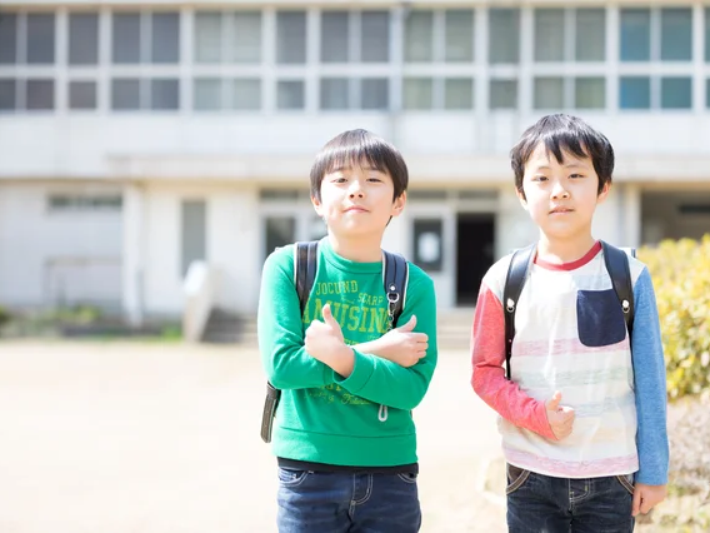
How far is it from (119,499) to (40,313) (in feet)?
48.8

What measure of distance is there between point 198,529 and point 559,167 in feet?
10.0

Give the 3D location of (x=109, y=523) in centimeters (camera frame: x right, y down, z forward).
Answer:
(-134, 140, 470)

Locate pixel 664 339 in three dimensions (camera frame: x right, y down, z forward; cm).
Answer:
(166, 39, 468)

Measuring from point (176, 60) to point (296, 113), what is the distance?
307cm

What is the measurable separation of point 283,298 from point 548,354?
2.41 feet

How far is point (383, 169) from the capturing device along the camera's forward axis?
7.89 feet

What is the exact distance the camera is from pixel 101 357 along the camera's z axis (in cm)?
1384

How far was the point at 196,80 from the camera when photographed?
1969 centimetres

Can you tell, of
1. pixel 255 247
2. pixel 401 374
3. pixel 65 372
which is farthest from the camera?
pixel 255 247

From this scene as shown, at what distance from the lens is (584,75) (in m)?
19.2

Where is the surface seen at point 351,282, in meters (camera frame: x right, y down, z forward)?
(-0.01, 0.04, 2.37)

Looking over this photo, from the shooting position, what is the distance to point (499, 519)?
14.6 ft

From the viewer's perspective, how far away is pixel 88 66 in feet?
65.8

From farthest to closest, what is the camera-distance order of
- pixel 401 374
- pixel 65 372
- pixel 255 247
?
1. pixel 255 247
2. pixel 65 372
3. pixel 401 374

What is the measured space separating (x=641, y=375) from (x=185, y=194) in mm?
17352

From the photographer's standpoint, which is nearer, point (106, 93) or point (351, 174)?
point (351, 174)

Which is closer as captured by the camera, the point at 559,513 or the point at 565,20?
the point at 559,513

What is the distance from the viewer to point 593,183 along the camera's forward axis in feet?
7.89

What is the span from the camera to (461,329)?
52.7 ft

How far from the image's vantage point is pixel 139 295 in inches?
739

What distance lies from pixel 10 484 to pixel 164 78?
15.5 meters

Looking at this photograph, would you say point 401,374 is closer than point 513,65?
Yes
